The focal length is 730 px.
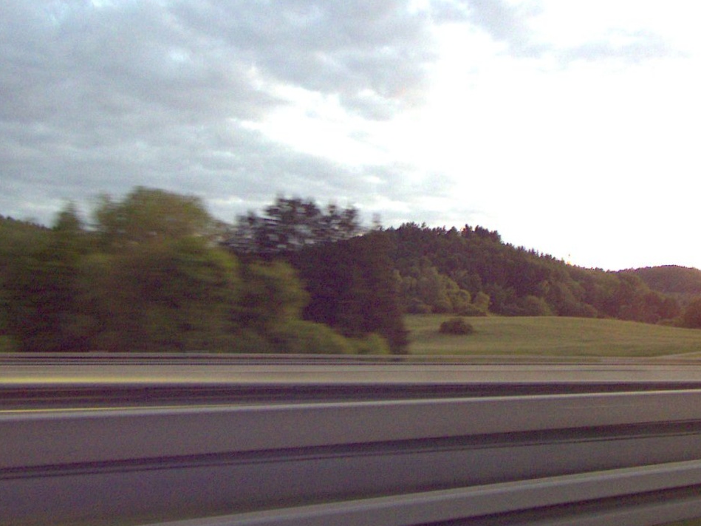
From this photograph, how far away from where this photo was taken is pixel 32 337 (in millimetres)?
65157

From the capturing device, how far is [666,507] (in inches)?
166

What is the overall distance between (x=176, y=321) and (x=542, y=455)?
4711 centimetres

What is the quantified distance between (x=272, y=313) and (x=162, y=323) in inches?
373

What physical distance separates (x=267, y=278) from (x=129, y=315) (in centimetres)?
1160

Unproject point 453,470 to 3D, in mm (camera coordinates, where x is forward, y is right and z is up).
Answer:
(8653, 1234, -2414)

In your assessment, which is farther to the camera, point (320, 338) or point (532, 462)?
point (320, 338)

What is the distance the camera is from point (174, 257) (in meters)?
55.7

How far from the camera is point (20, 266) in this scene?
69.2m

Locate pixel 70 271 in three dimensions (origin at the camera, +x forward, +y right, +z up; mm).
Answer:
(65565, -25643, -761)

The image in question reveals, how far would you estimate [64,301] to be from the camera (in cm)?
6490

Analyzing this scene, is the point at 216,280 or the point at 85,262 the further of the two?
the point at 85,262

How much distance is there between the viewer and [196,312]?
55490 mm

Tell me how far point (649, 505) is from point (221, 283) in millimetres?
55598

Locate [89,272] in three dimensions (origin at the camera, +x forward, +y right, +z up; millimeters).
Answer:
(63237, -23014, -816)

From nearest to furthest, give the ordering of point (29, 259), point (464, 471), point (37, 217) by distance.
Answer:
point (464, 471)
point (29, 259)
point (37, 217)

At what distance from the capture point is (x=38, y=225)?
71.3m

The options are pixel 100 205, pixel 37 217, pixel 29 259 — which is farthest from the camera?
pixel 100 205

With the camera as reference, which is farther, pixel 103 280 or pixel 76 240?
pixel 76 240

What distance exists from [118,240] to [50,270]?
32.9 feet

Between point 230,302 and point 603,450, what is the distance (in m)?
48.7

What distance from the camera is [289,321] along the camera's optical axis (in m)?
60.6

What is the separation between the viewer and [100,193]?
3040 inches
